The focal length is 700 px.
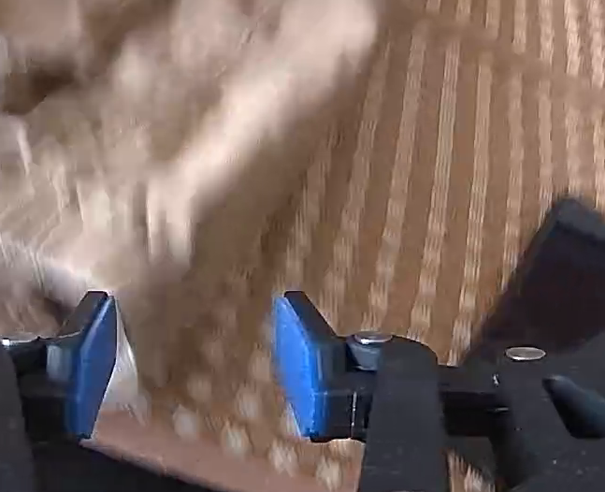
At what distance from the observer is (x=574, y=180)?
0.339 meters

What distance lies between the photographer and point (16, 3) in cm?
26.2

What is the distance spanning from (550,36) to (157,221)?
280mm

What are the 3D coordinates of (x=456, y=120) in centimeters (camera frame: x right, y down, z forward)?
(7.6, -6.0, 33.3)

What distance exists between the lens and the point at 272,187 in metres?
0.267

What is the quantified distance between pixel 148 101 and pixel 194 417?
4.73 inches

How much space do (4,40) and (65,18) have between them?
0.033m

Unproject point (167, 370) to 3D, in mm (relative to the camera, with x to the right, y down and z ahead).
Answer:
(-45, 44, 235)

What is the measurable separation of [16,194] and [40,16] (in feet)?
0.294

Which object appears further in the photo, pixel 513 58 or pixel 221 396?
pixel 513 58

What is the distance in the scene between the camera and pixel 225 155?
0.808 feet

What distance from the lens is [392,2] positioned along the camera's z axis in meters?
0.359

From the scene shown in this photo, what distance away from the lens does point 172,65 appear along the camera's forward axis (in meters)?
0.273

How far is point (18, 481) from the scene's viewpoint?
0.204ft

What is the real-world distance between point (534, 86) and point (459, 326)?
0.156 meters

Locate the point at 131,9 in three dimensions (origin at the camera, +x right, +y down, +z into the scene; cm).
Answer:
(-7.3, -10.2, 28.2)

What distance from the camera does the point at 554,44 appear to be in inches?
15.20

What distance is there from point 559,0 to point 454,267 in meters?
0.224

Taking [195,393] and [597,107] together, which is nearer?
[195,393]

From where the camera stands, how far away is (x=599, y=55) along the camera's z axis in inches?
15.55
